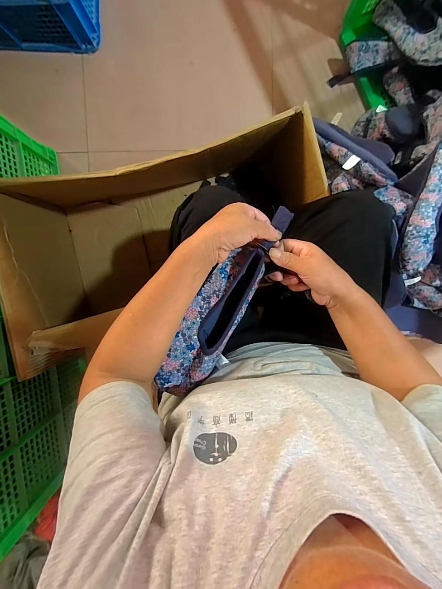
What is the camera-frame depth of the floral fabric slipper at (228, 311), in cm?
38.8
